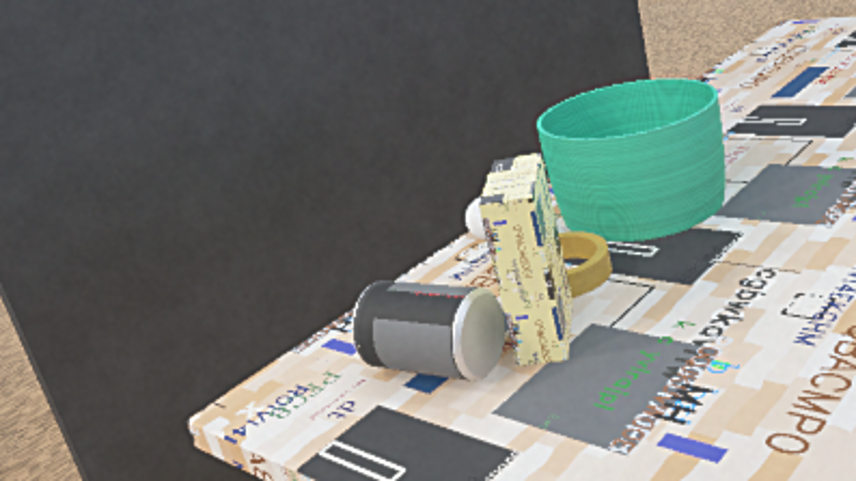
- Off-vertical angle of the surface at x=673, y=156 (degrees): 1
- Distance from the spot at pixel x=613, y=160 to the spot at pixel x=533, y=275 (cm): 21.0
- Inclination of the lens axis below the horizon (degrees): 22
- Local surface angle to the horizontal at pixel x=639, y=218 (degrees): 83
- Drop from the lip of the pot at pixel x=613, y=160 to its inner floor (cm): 10.7
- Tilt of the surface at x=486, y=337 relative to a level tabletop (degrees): 90
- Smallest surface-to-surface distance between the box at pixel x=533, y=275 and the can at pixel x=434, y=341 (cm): 0.6
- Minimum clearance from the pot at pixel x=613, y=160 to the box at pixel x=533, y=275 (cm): 11.3
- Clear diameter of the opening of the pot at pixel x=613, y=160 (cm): 17.9
